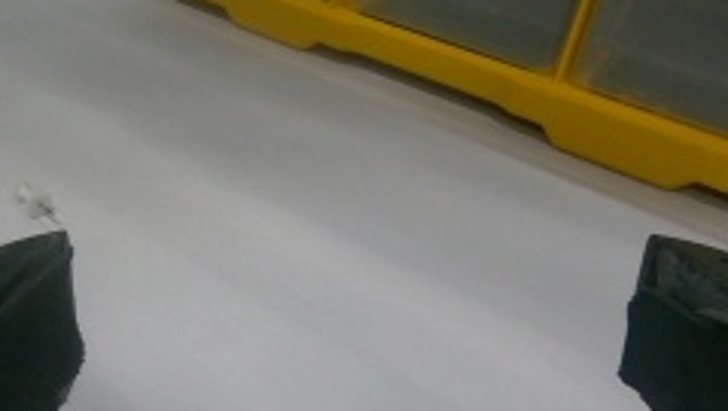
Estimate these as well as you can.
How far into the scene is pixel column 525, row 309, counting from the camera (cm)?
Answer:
21.7 centimetres
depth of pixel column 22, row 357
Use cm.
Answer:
7.2 centimetres
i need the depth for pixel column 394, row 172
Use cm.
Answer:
27.4 centimetres
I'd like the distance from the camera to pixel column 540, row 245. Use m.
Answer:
0.247 metres
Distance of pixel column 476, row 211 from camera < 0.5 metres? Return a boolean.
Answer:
true
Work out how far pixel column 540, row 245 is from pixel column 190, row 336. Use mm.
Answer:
130 millimetres
